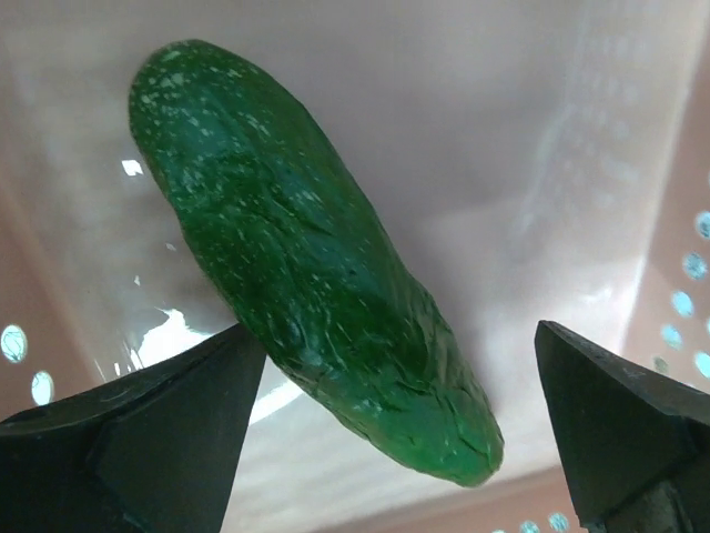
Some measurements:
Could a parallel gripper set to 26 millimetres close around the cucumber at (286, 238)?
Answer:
No
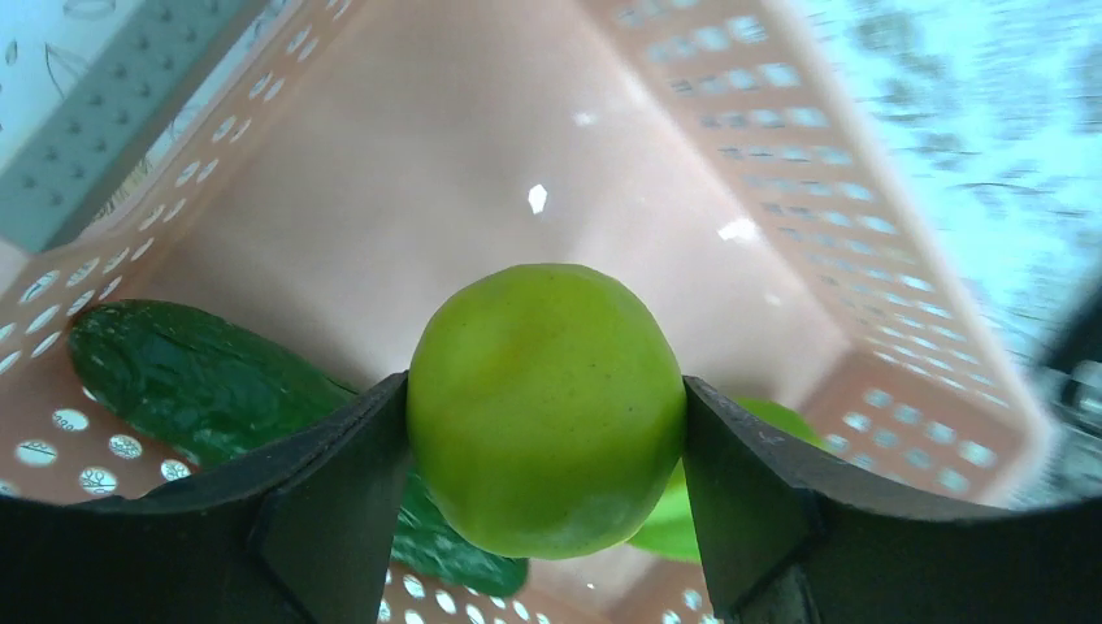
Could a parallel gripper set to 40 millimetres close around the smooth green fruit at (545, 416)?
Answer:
No
